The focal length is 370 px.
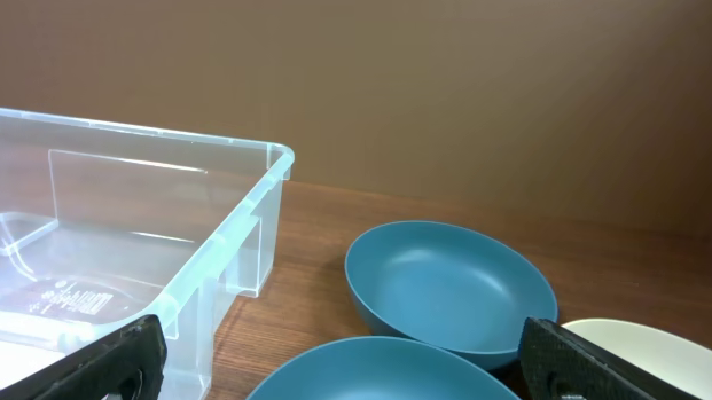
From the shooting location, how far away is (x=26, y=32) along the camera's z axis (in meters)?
0.58

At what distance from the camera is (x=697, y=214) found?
592 mm

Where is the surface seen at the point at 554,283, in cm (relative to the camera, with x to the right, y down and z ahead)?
(23.9, 10.1, 44.9)

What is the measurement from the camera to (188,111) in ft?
2.01

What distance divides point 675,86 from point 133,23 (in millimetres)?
797

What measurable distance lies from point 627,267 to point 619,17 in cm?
33.3

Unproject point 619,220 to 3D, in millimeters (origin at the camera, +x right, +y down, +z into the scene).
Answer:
(434, 34, 612)

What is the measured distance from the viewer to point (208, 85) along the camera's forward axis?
589mm

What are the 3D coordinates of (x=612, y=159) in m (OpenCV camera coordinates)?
(0.395, -0.062, 0.570)

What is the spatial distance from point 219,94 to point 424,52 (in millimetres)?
327

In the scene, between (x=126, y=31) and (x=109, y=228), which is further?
(x=126, y=31)

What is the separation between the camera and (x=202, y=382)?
26.6 centimetres

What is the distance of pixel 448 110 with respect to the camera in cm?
56.6

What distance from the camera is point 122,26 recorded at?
22.19 inches

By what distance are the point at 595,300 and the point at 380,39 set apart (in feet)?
1.43

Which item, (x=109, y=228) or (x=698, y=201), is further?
(x=698, y=201)

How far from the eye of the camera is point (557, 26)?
1.644ft

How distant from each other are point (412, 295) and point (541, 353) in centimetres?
32.4

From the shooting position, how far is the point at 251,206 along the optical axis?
266mm

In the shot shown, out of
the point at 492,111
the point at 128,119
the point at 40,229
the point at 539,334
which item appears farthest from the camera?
the point at 128,119

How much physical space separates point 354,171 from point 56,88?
1.732 feet

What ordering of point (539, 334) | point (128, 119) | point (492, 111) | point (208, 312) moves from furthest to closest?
point (128, 119), point (492, 111), point (208, 312), point (539, 334)
